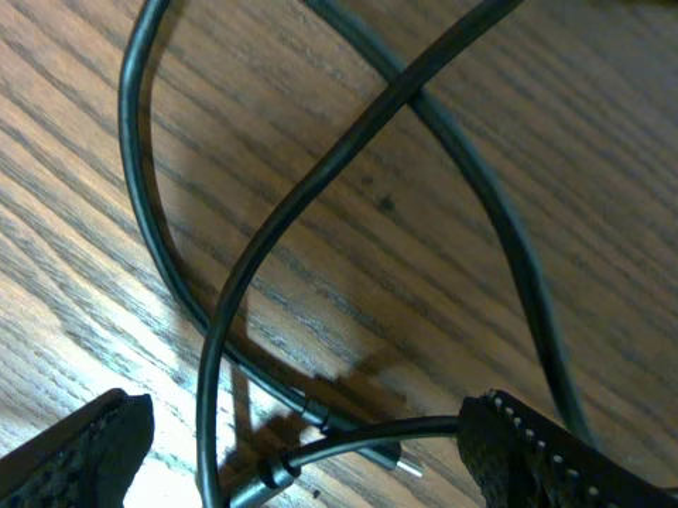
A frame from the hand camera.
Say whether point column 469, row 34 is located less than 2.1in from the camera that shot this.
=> No.
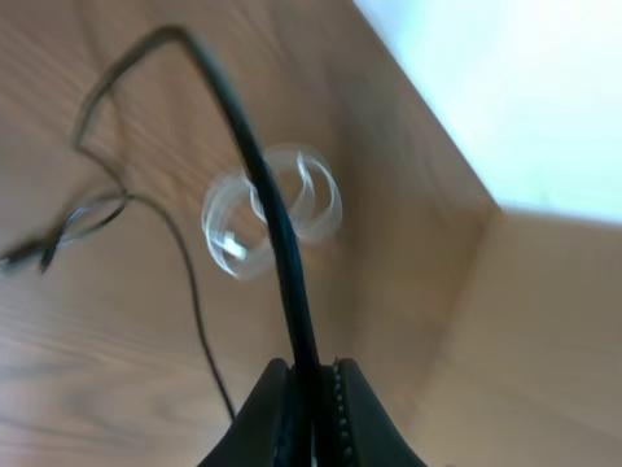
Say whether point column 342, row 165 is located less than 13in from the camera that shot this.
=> No.
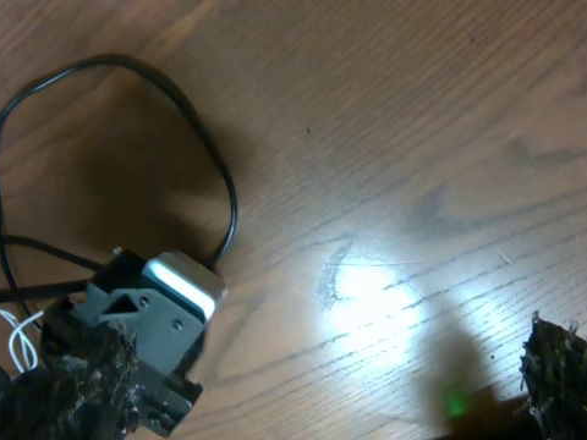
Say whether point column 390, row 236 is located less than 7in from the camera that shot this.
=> No.
